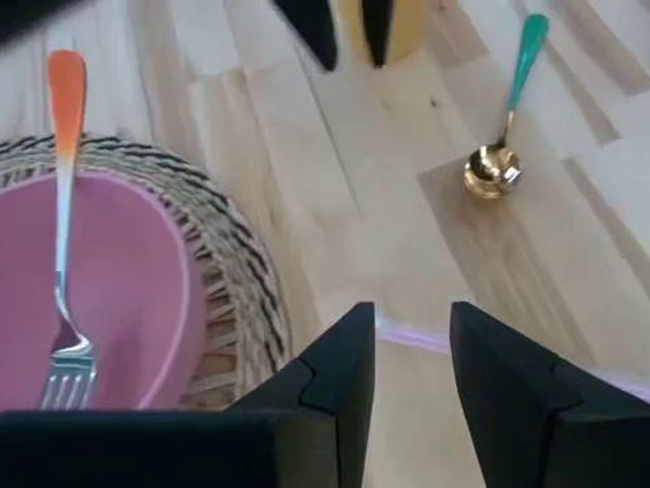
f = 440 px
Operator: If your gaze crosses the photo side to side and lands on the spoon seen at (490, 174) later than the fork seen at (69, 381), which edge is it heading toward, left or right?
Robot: Right.
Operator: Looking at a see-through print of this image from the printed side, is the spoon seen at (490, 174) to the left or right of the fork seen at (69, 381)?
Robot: Right.
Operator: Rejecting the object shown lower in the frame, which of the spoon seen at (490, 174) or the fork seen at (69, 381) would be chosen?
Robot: The spoon.
